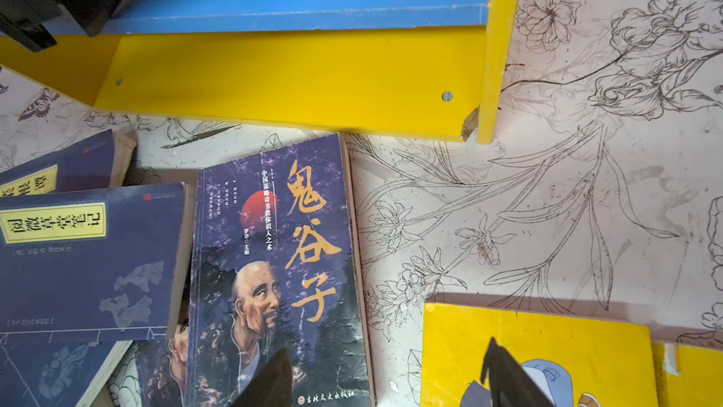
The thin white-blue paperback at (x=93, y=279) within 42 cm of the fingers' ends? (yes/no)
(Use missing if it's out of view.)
missing
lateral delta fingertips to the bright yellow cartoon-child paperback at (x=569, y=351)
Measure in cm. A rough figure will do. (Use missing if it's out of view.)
12 right
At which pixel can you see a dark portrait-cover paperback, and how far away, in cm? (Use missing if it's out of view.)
(x=275, y=281), 25 cm
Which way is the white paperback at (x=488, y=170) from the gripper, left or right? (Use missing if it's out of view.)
missing
